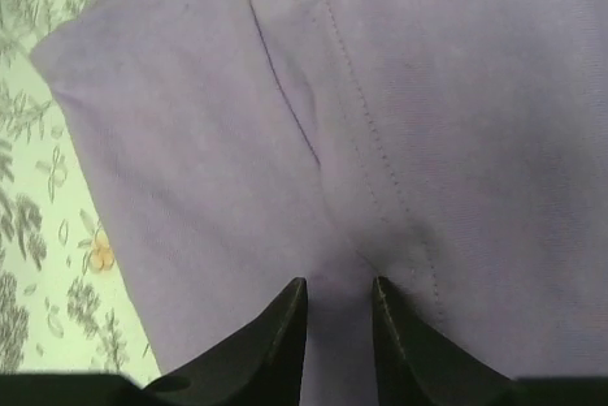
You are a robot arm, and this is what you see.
Starting from the middle of the photo, should the arm slide right or left to avoid the lavender fabric at [491, 107]? left
If you were aiming the camera, would you swing it left or right to put the lavender fabric at [491, 107] dead centre? right
